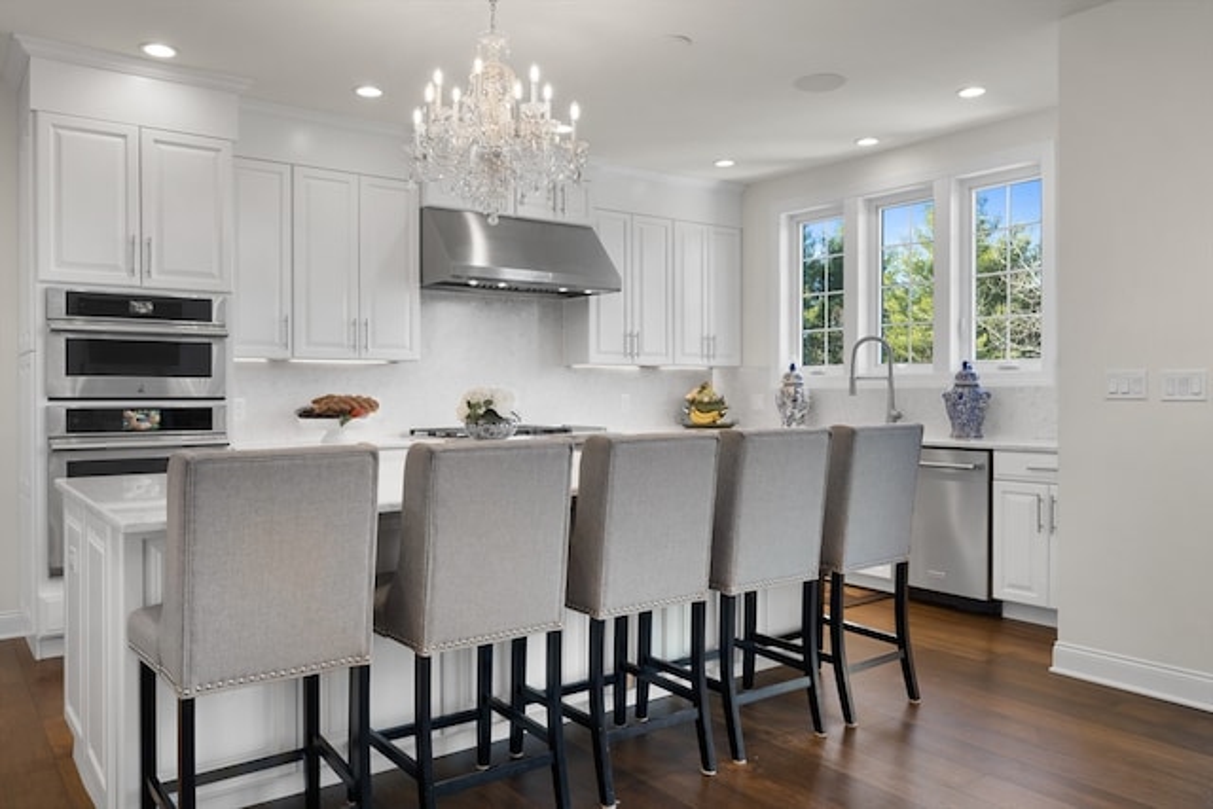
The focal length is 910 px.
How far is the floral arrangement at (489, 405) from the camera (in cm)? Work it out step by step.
Opposite edges: (458, 414), (519, 413)
True size ≈ 22.1 cm
Apparent size = √((519 − 458)² + (414 − 413)²) = 61 px
Distance = focal length × true size / apparent size = 910 × 22.1 / 61 = 329.7 cm
